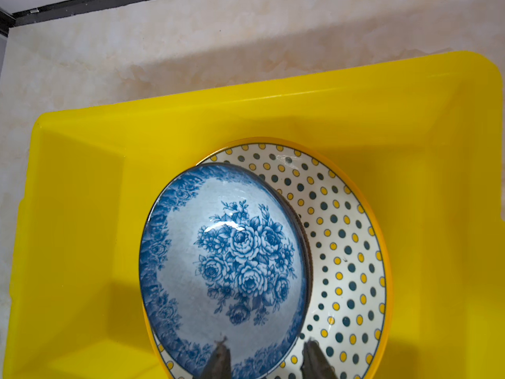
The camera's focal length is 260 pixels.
[request] How far is it, along the gripper's heading, from the fingertips to the yellow plastic bin at (71, 227)? Tell me briefly.
[reply] 18.3 centimeters from the fingertips.
[request] Determine whether the gripper is lined up with the blue floral bowl at (221, 259) to a tolerance of 3 centimeters. True or false?
[reply] false
[request] In the left-right direction, how far is the yellow plastic bin at (71, 227) from the fingers? Tell me briefly.
[reply] Best guess: 20.4 centimeters left.
[request] how far in front of the tool tip is the blue floral bowl at (221, 259), along the approach
Tell me briefly.
[reply] 10.3 centimeters forward.
